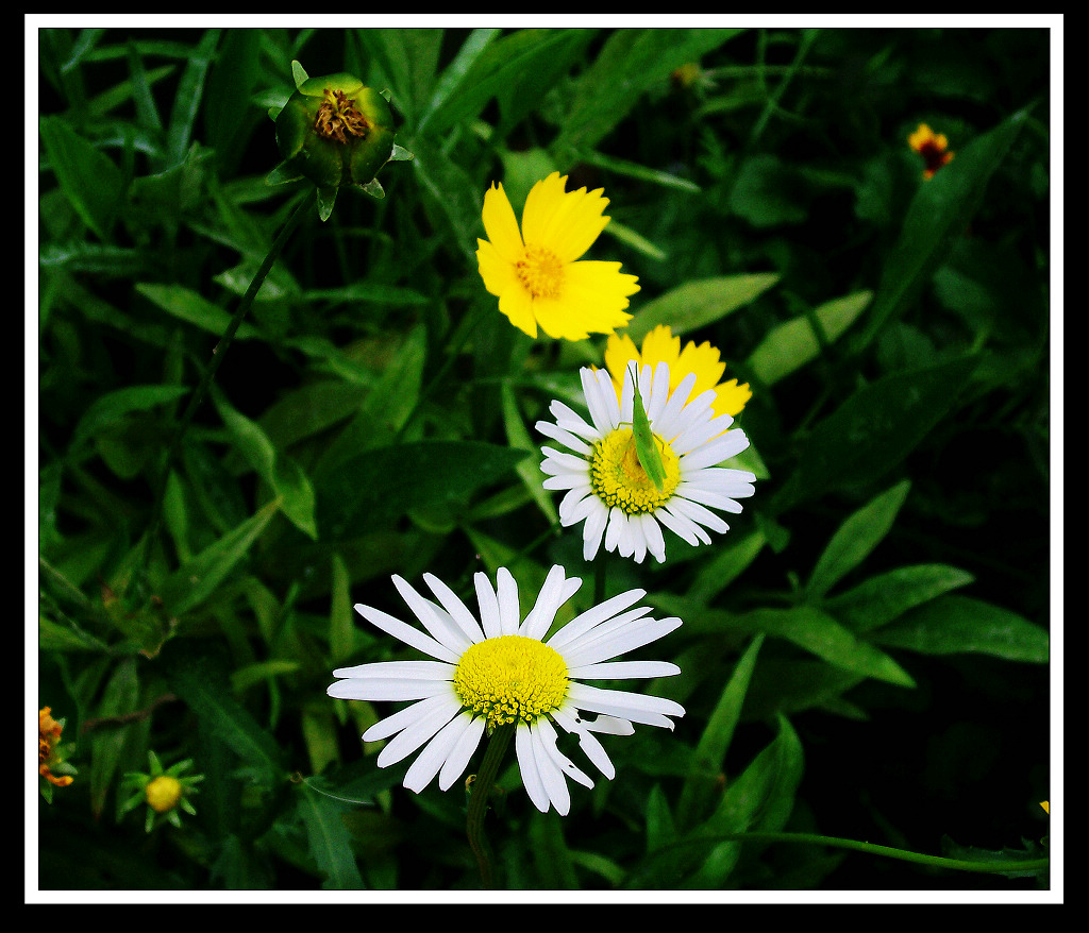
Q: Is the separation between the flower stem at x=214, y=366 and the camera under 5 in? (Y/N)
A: N
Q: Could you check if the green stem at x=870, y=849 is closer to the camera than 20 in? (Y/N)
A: Y
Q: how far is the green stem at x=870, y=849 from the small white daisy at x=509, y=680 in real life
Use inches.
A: Looks like 2.5 in.
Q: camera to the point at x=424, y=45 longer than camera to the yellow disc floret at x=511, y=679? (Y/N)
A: Y
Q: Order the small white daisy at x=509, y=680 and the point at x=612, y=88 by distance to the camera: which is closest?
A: The nearer one is the small white daisy at x=509, y=680.
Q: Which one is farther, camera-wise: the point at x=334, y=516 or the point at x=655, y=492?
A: Probably the point at x=334, y=516.
